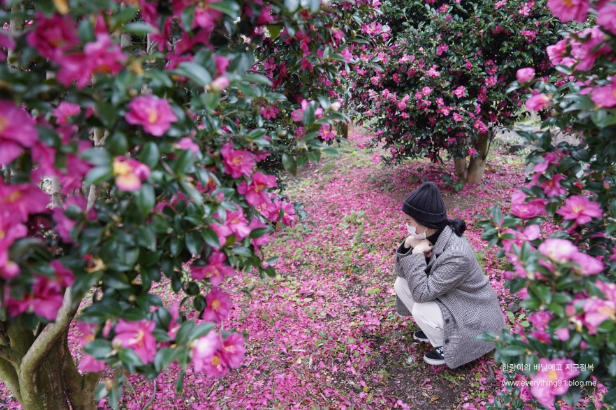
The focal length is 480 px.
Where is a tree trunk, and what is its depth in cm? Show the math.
Location: (479, 159)
Edges: (472, 183), (485, 132)
Size in pixels = √((485 − 472)² + (183 − 132)²) = 53 px
Actual size ≈ 51.3 cm
Depth = focal length × actual size / size in pixels = 480 × 51.3 / 53 = 464.6 cm
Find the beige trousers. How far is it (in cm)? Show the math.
Location: (422, 312)
Edges: (396, 278), (442, 345)
Size in pixels = √((442 − 396)² + (345 − 278)²) = 81 px
Actual size ≈ 42.4 cm
Depth = focal length × actual size / size in pixels = 480 × 42.4 / 81 = 251.3 cm
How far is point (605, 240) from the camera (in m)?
1.500
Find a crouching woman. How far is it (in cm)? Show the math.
Location: (443, 282)
Edges: (416, 190), (466, 361)
Size in pixels = √((466 − 416)² + (361 − 190)²) = 178 px
Actual size ≈ 90.9 cm
Depth = focal length × actual size / size in pixels = 480 × 90.9 / 178 = 245.1 cm
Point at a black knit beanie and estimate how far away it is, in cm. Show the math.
Location: (426, 205)
Edges: (415, 190), (438, 223)
Size in pixels = √((438 − 415)² + (223 − 190)²) = 40 px
Actual size ≈ 20.2 cm
Depth = focal length × actual size / size in pixels = 480 × 20.2 / 40 = 242.4 cm
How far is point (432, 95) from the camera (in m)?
3.901
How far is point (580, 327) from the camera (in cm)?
125.7
